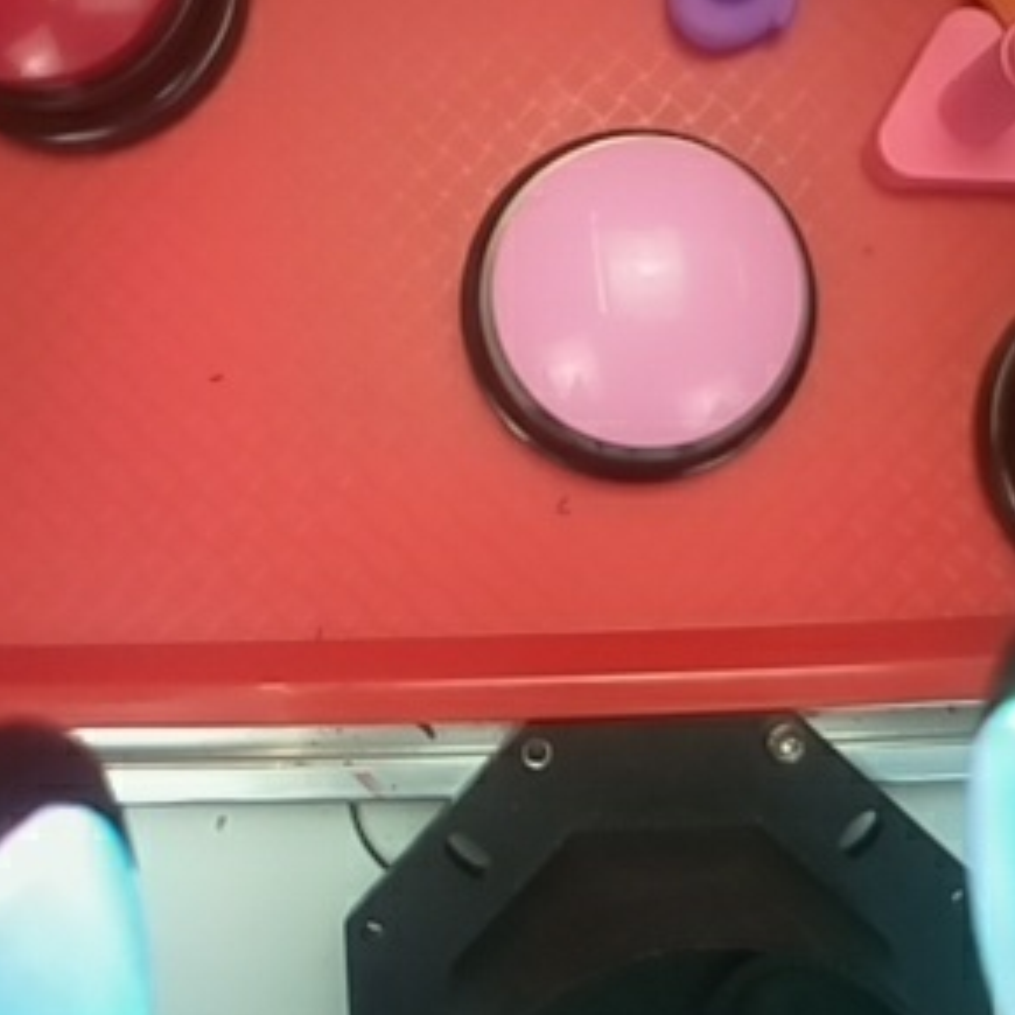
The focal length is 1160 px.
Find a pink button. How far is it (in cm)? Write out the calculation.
Pixel: (635, 299)
Endpoints: (640, 131), (640, 477)
Apparent size = 477 - 131 = 346 px
Physical size ≈ 8.2 cm
Depth = focal length * physical size / apparent size = 1160 * 8.2 / 346 = 27.5 cm
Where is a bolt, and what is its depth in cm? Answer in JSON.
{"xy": [995, 103], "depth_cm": 26.2}
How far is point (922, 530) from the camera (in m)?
0.293
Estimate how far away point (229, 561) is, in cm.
28.9
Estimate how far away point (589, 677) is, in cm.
27.6
